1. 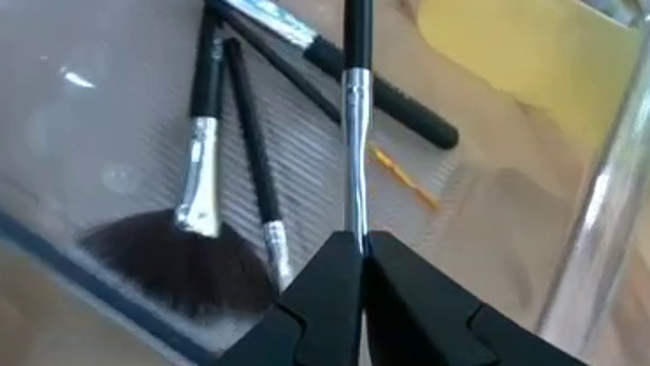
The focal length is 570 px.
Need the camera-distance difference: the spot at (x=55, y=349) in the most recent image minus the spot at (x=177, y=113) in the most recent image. -1.7 in
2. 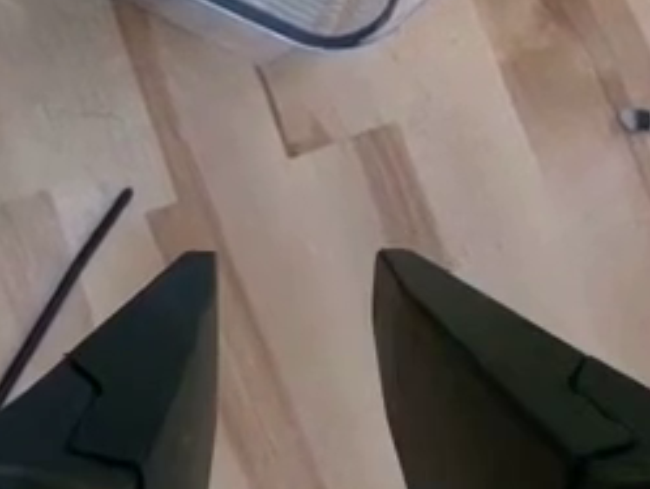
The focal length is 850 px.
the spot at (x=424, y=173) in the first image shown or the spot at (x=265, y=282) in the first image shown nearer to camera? the spot at (x=265, y=282) in the first image shown
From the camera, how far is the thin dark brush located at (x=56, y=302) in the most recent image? 12.1 in
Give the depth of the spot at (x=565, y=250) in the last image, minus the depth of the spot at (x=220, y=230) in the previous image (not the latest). 4.7 in
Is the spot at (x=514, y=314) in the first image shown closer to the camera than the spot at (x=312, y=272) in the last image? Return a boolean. true
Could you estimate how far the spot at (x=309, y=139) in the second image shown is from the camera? 12.6 in
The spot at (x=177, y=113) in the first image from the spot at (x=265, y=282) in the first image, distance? 3.1 in
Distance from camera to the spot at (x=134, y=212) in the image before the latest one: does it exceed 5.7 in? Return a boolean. true
